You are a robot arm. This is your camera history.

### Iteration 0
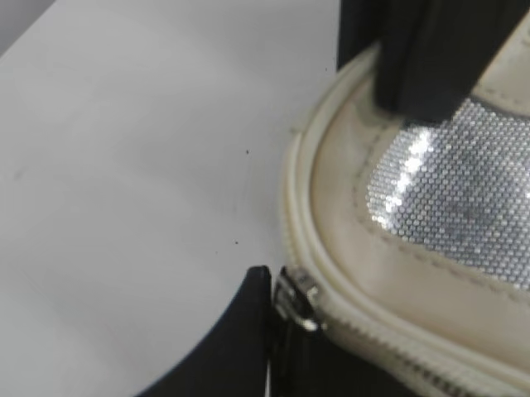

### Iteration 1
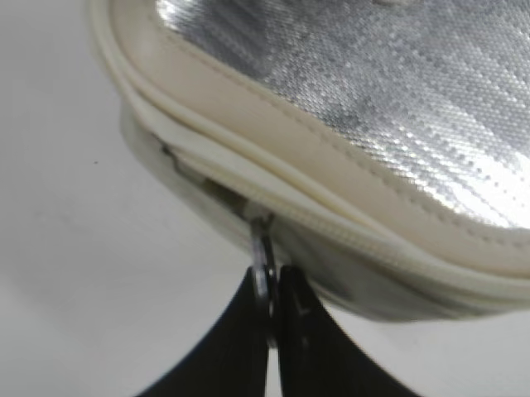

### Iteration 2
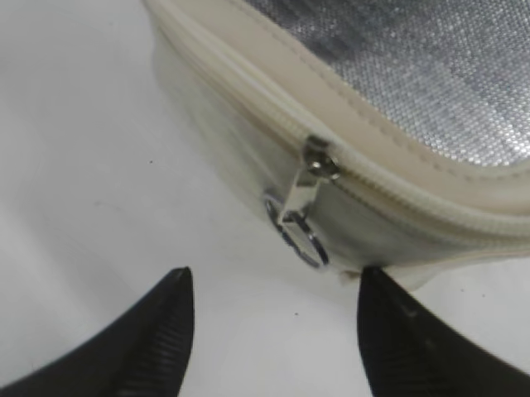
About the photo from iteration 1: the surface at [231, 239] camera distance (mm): 228
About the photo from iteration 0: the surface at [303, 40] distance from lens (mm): 280
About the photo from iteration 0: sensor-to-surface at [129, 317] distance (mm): 225
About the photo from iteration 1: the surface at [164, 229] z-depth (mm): 229
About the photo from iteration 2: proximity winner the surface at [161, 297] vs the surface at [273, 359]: surface at [161, 297]
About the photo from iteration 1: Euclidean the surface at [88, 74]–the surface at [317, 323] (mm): 226
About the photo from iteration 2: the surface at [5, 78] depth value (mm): 291
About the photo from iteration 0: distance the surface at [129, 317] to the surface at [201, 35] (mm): 197
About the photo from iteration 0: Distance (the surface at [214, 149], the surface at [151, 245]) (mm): 70
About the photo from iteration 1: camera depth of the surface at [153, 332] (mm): 215
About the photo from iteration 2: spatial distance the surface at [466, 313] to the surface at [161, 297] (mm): 178
